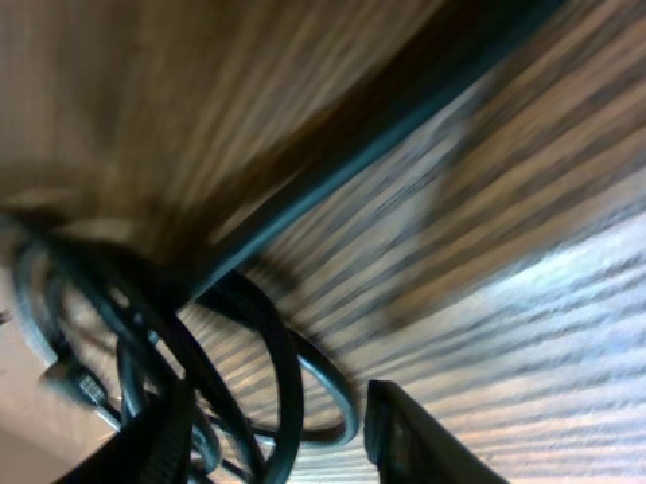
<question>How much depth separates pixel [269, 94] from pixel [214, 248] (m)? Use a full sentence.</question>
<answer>Relative to the camera, pixel [214, 248] is deeper than pixel [269, 94] by 0.028 m.</answer>
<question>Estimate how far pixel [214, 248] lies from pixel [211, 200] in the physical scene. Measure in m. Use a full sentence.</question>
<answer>The 3D distance between pixel [211, 200] and pixel [214, 248] comes to 0.012 m.</answer>
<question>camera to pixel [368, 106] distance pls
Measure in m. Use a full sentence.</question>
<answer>The camera sees pixel [368, 106] at a depth of 0.061 m.</answer>
